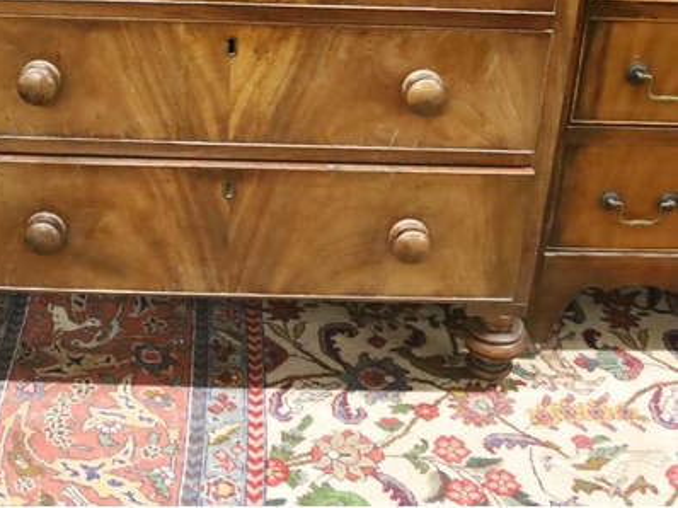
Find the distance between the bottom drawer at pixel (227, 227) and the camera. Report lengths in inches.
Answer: 76.0 inches
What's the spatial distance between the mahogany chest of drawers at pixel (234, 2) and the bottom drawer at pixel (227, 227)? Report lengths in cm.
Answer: 31.1 centimetres
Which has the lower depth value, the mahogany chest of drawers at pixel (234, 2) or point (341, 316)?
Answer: the mahogany chest of drawers at pixel (234, 2)
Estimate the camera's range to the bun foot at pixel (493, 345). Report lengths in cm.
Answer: 202.7 centimetres
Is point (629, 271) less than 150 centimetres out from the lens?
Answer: no
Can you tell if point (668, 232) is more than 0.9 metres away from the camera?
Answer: yes
